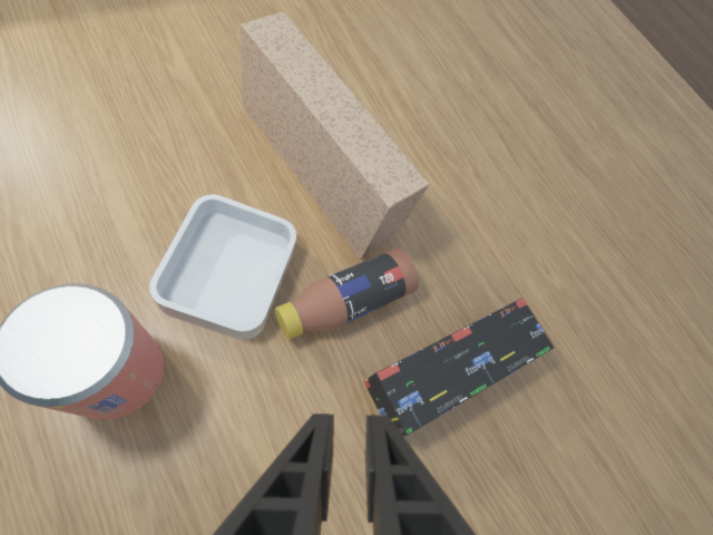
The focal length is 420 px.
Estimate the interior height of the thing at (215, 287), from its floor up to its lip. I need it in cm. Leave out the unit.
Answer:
2.5
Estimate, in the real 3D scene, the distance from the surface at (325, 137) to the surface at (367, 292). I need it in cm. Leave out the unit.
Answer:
13.9
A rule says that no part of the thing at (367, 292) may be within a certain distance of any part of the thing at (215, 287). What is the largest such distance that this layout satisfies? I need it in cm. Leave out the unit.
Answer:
0.5
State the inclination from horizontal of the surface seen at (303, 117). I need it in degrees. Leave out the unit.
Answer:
90
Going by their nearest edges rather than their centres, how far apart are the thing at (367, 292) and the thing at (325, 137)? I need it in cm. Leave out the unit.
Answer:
1.1
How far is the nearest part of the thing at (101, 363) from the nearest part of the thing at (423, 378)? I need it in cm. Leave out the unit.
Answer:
17.0
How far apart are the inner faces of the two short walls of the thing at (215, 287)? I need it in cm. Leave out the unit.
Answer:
10.5
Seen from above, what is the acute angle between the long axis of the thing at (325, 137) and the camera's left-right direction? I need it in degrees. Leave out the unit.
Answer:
52
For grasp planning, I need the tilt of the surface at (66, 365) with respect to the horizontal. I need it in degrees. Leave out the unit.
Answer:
0
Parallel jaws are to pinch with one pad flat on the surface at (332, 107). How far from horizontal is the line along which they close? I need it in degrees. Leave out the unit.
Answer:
90
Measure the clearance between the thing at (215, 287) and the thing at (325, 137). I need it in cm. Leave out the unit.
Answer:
4.8
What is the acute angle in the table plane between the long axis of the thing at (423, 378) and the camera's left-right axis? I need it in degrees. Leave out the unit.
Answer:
27
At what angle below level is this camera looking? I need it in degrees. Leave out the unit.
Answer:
63
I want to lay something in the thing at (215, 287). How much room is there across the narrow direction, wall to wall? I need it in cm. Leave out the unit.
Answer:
8.9
